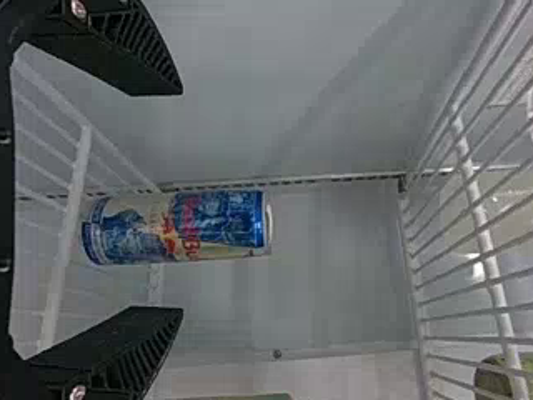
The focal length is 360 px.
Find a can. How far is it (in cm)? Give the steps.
Location: (187, 227)
Edge pixels: (174, 194), (178, 261)
Span in pixels = sqrt((178 - 174)**2 + (261 - 194)**2) = 67 px
True span ~ 4.9 cm
Distance = focal length * true span / span in pixels = 360 * 4.9 / 67 = 26.3 cm
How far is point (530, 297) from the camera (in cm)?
42.1
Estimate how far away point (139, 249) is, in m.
0.258
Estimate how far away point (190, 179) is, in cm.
40.2
